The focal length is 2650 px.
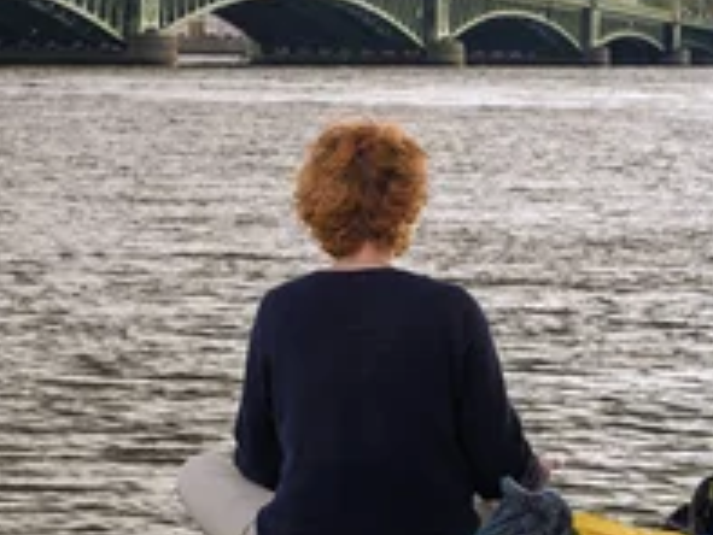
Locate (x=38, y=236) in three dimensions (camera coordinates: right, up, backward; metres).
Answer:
(-3.07, 0.30, -25.47)

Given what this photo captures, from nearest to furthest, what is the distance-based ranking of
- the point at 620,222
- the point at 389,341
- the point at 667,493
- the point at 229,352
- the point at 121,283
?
the point at 389,341, the point at 667,493, the point at 229,352, the point at 121,283, the point at 620,222

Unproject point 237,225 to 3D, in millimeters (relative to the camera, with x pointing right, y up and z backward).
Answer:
(-1226, 427, -27221)

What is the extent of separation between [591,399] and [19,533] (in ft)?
16.0

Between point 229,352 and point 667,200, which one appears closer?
point 229,352

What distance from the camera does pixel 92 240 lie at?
82.4 ft

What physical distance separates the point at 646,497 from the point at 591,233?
645 inches

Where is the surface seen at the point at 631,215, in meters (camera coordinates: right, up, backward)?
(3.18, 0.61, -30.83)

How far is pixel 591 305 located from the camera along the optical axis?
20.0m

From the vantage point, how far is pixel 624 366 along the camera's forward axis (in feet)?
52.9

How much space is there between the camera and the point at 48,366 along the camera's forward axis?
15.5m

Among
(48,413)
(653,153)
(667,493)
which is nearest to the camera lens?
(667,493)

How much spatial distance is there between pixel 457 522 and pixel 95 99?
61471mm

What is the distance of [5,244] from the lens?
24.5 m

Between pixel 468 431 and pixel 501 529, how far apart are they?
0.30m

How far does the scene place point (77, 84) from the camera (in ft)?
260

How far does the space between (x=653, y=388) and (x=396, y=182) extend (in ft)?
30.4

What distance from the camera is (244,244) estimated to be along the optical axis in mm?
24977

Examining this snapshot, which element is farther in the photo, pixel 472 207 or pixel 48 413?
pixel 472 207

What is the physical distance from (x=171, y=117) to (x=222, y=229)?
30253 mm

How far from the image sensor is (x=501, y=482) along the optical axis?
630cm

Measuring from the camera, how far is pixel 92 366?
1553 centimetres

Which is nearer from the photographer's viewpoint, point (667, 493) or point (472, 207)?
point (667, 493)
